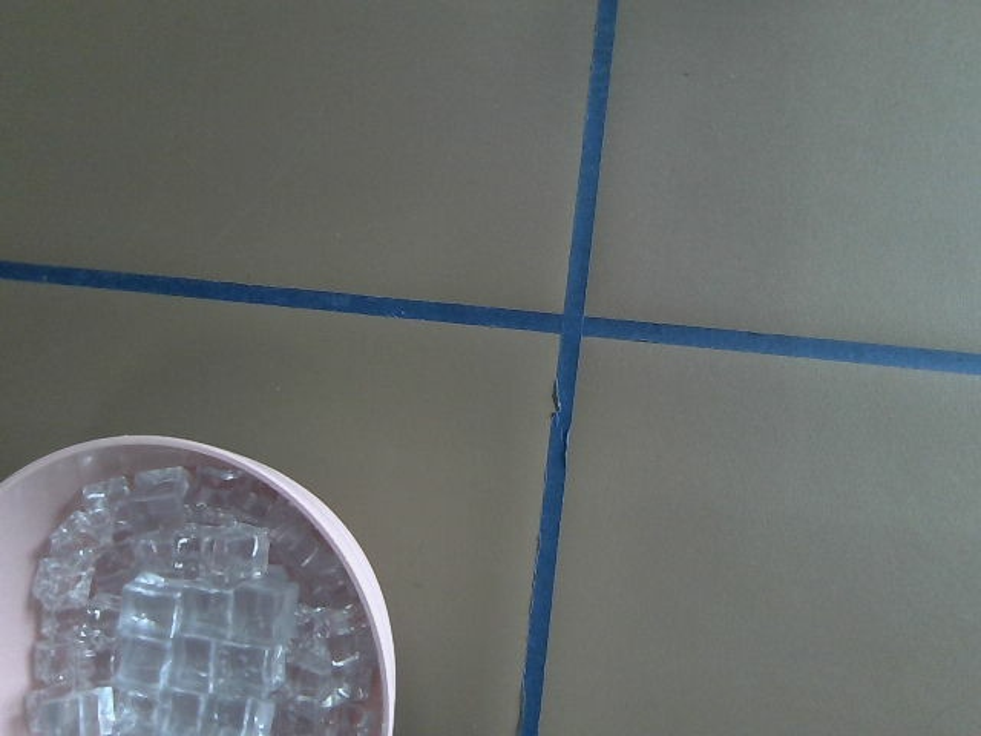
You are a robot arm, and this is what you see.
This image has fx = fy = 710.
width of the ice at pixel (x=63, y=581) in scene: 29 mm.
